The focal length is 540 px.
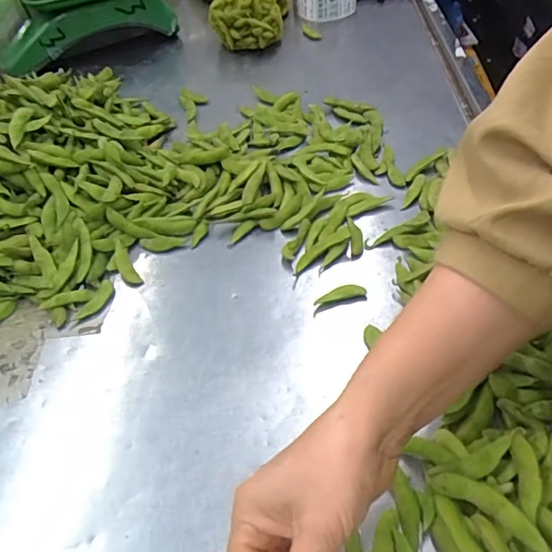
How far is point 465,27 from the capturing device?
1.237 metres

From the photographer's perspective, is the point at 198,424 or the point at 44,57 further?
the point at 44,57

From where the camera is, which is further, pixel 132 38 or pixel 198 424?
pixel 132 38

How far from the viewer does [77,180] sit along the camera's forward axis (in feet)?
1.806

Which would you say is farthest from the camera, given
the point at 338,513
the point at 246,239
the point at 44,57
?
the point at 44,57

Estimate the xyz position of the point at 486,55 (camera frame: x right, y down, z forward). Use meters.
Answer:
(0.464, -0.486, 1.161)

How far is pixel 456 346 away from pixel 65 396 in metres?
0.314

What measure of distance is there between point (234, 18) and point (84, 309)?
51.5 cm

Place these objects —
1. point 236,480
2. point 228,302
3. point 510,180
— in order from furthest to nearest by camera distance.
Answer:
1. point 228,302
2. point 236,480
3. point 510,180

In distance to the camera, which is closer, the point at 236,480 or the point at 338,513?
the point at 338,513

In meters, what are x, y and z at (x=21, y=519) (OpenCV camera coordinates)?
(-0.177, 0.168, 0.382)

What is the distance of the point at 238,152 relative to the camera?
63.7 cm

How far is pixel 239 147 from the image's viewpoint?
64.0 centimetres

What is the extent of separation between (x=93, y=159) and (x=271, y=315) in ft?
0.874

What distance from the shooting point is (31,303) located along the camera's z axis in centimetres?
51.2

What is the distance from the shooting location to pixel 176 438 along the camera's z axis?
0.413 metres

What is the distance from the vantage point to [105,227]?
55.0 cm

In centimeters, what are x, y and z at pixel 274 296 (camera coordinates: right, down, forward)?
(-0.2, 1.9, 50.4)

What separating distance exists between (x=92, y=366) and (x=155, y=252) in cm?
14.1

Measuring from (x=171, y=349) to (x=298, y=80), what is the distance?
48.4 cm

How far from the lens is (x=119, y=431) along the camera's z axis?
420mm

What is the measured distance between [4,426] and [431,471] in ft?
1.059

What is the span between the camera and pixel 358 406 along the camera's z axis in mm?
286
